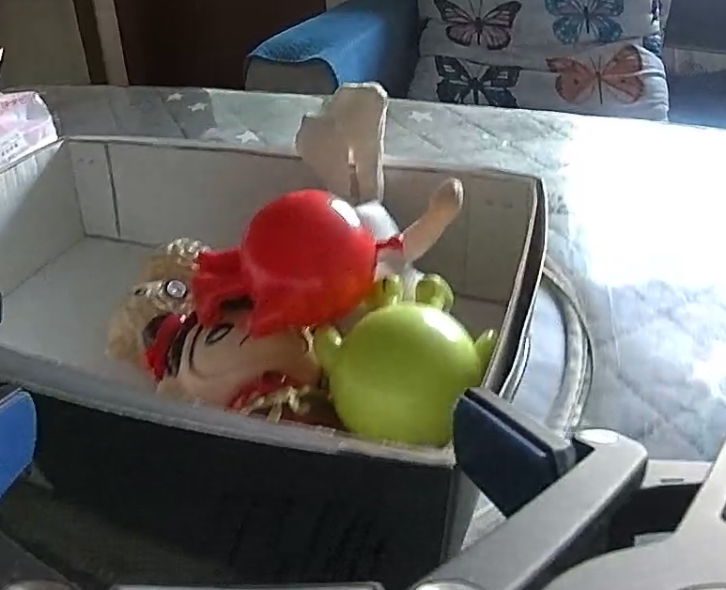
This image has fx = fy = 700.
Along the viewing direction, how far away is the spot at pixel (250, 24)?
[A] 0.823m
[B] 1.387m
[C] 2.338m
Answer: C
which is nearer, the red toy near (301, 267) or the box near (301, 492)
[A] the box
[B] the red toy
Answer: A
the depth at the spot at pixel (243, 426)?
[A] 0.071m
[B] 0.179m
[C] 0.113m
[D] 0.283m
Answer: B
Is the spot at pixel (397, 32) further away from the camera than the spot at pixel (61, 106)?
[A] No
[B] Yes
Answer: B
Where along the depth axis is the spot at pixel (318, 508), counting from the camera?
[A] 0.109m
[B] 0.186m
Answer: B
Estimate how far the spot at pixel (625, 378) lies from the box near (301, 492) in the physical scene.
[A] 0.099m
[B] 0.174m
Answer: B
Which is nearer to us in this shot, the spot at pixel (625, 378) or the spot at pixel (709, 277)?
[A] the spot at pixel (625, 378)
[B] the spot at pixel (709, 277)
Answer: A
